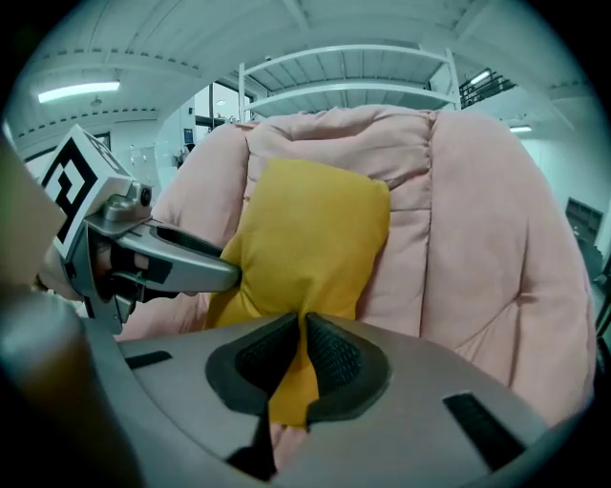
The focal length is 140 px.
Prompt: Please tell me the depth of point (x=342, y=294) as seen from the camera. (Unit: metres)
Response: 0.120

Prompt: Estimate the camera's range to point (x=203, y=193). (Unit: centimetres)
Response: 24.2

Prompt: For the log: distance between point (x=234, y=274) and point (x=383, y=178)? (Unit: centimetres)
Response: 22.9

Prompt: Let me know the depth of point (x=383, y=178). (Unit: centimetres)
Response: 18.9

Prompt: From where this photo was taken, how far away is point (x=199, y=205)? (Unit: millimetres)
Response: 237

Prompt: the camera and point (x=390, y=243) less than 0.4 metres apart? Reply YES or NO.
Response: YES

